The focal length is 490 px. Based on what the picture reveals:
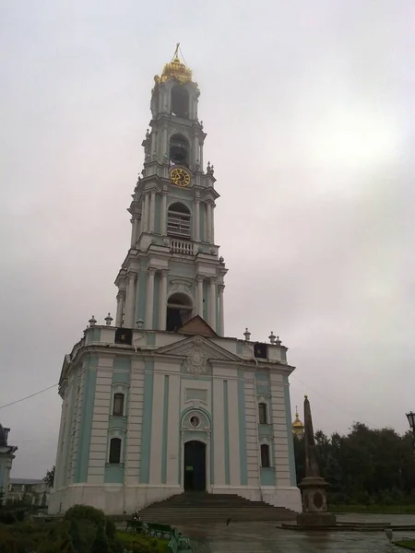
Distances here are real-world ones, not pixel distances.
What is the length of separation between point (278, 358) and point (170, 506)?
12093 millimetres

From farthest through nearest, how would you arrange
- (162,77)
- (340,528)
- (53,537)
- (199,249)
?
1. (162,77)
2. (199,249)
3. (340,528)
4. (53,537)

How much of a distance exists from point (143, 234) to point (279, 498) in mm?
20103

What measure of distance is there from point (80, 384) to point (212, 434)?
27.6 feet

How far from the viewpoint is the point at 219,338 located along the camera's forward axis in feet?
105

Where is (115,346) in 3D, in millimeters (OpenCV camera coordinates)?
(-5440, 4128, 29266)

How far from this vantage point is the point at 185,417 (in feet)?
96.3

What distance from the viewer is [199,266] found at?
36781 mm

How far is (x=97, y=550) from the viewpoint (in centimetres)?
838

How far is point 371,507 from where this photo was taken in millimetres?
40969

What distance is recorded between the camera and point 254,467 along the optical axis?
1161 inches

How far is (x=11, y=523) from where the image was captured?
13062 millimetres

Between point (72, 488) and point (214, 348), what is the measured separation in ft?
37.2

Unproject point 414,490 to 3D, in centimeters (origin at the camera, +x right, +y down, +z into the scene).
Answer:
(2058, 2131, 4906)

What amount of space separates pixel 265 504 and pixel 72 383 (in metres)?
14.3

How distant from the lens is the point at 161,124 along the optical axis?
4225 cm

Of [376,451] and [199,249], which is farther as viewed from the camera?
[376,451]

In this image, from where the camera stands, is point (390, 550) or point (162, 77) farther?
point (162, 77)

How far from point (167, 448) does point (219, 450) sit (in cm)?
317

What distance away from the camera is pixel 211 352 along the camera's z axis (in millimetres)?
31281

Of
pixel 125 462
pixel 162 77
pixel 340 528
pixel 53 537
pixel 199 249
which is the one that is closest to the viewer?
pixel 53 537

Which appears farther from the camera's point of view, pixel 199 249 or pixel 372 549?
pixel 199 249

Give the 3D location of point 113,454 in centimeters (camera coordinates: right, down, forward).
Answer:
(-518, 988, 2734)
